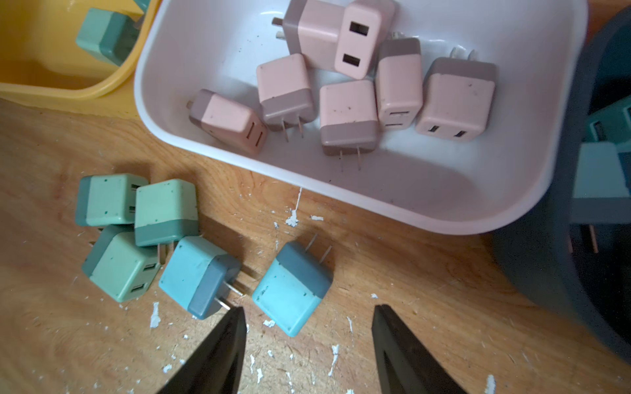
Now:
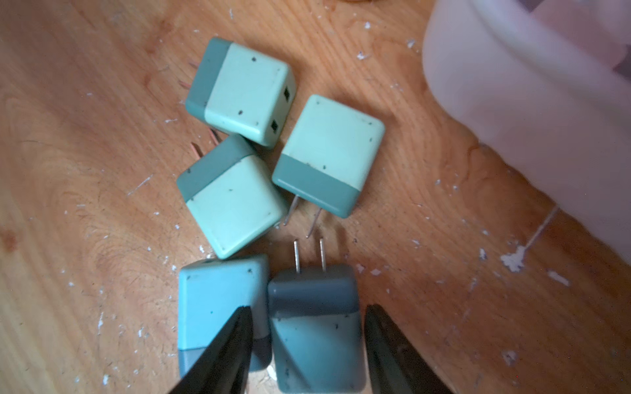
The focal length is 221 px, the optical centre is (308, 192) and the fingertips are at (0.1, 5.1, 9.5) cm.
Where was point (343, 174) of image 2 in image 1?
[167, 216]
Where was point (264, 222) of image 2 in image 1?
[136, 267]
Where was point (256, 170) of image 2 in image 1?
[124, 240]
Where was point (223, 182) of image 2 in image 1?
[106, 256]
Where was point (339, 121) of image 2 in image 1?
[153, 192]
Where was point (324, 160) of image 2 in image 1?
[154, 216]
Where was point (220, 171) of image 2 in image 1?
[103, 250]
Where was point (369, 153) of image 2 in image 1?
[175, 198]
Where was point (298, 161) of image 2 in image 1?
[143, 224]
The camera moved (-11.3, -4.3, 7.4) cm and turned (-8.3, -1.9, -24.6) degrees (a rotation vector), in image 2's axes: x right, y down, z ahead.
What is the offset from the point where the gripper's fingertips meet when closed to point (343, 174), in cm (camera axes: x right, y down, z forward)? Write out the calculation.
Same point in image 1: (167, 216)
Lens distortion: small
Corrected for the turn = (167, 216) rotated by (8.3, 1.9, 24.6) degrees = (185, 126)
Parallax in x = 185 - 343 = -158 px
Pixels from centre = 185 - 308 = -123 px
Depth = (focal length * move right - pixels from centre * move ahead) / parallax = (221 * (-11.3) - (-123) * 7.4) / (-158) = (-2497.3 - (-910.2)) / (-158) = -1587.1 / (-158) = 10.0 cm
Right of the camera = (x - centre x) * depth / focal length = (343 - 308) * 10.0 / 221 = 1.6 cm
Down from the camera = (y - centre y) * depth / focal length = (174 - 192) * 10.0 / 221 = -0.8 cm
From the fingertips = (right, down, depth) - fingertips = (1.6, -0.8, 10.0) - (0.1, 5.1, 9.5) = (1.5, -5.9, 0.5) cm
Would the fingertips close on that exact spot? no
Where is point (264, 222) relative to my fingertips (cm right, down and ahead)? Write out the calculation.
Same point in image 1: (136, 267)
Lens distortion: small
Corrected for the turn = (136, 267) rotated by (8.3, 1.9, 24.6) degrees = (141, 160)
Parallax in x = 141 - 264 = -123 px
Pixels from centre = 141 - 308 = -167 px
Depth = (focal length * move right - pixels from centre * move ahead) / parallax = (221 * (-11.3) - (-167) * 7.4) / (-123) = (-2497.3 - (-1235.8)) / (-123) = -1261.5 / (-123) = 10.3 cm
Right of the camera = (x - centre x) * depth / focal length = (264 - 308) * 10.3 / 221 = -2.1 cm
Down from the camera = (y - centre y) * depth / focal length = (222 - 192) * 10.3 / 221 = 1.4 cm
From the fingertips = (right, down, depth) - fingertips = (-2.1, 1.4, 10.3) - (0.1, 5.1, 9.5) = (-2.2, -3.7, 0.8) cm
Would the fingertips close on that exact spot? no
